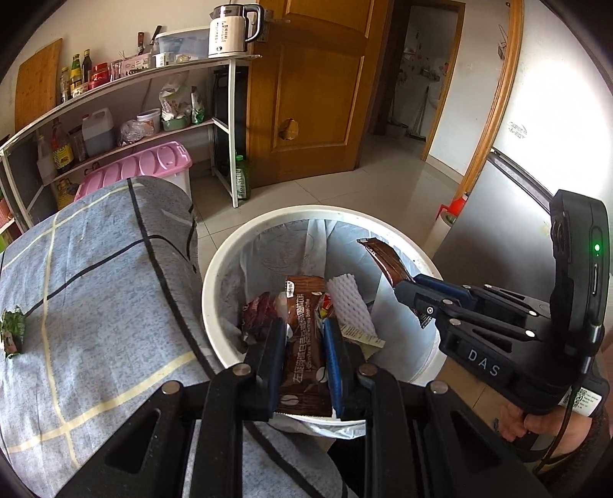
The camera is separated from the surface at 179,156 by 31.8 in.
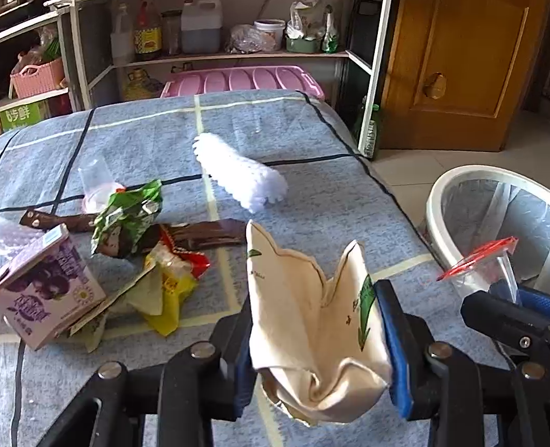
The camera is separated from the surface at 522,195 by 13.0 in.
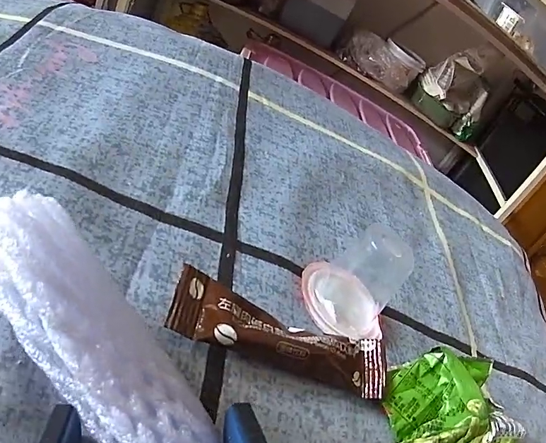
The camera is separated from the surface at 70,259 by 4.5 in.
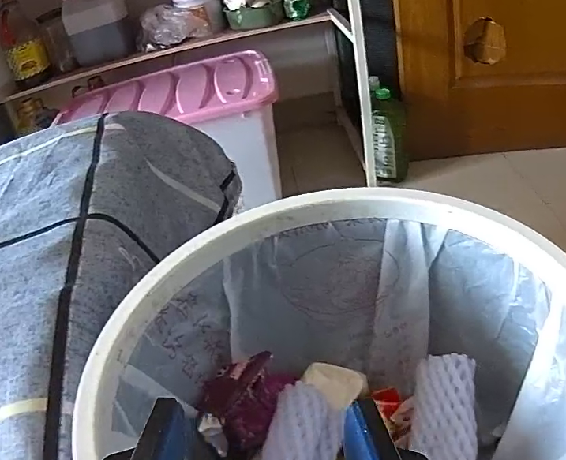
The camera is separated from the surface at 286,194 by 48.4 in.
